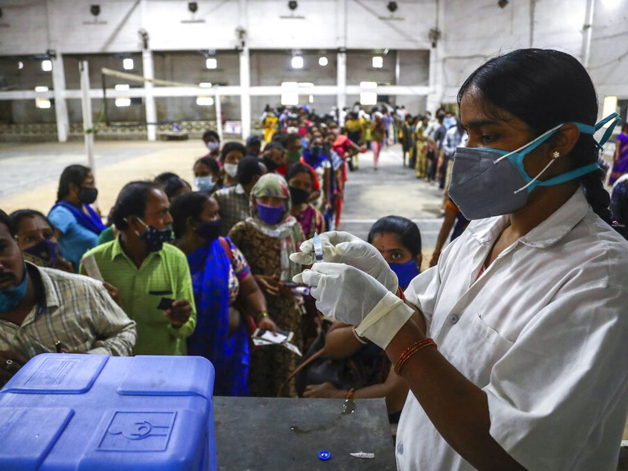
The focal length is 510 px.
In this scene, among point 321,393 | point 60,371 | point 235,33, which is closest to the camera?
point 60,371

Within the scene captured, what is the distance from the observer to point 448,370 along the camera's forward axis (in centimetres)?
101

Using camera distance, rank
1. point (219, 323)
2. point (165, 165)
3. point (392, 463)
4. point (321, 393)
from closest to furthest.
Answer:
point (392, 463) < point (321, 393) < point (219, 323) < point (165, 165)

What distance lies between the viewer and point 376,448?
124 cm

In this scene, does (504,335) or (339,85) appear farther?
(339,85)

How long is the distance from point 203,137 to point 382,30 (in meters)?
18.7

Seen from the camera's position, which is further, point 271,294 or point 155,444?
point 271,294

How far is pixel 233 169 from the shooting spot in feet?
18.5

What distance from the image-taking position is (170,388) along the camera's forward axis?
0.95 metres

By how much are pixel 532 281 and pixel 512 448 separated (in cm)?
35

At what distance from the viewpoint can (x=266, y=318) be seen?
3013mm

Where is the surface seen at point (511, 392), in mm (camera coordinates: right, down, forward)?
(370, 293, 948)

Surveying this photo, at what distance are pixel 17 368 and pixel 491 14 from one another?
81.6 ft

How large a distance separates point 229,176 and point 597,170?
15.7ft

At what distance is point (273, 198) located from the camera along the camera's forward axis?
3.40m

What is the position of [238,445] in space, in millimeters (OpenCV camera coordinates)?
(-187, 517, 1254)

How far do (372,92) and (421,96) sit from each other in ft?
9.09

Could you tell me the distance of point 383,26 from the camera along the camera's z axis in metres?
24.2

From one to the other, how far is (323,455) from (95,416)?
56cm

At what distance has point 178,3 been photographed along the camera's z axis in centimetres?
2396

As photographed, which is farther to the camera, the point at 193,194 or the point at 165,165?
the point at 165,165

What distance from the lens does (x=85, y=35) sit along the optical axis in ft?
80.0

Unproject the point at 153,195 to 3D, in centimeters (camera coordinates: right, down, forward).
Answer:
(-84, -21, 267)
